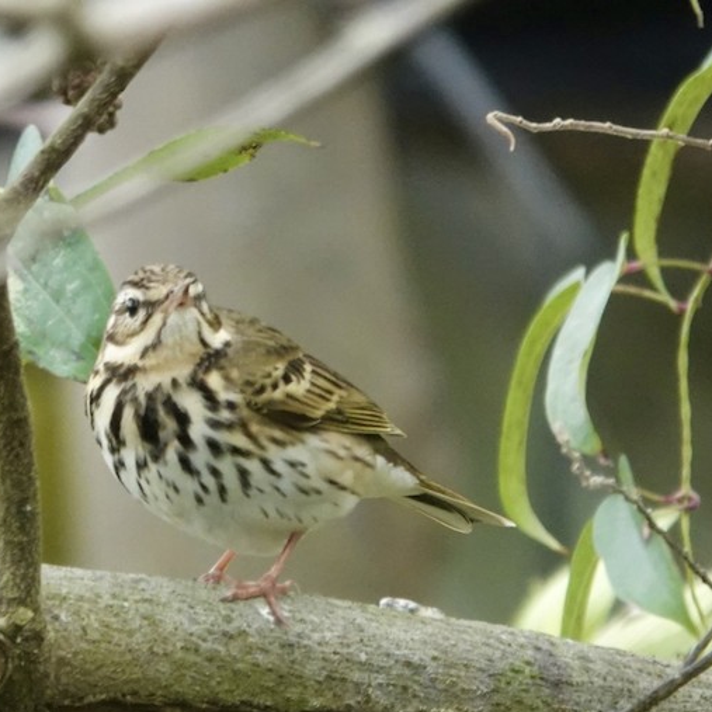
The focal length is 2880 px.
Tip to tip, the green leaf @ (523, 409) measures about 8.5 cm.
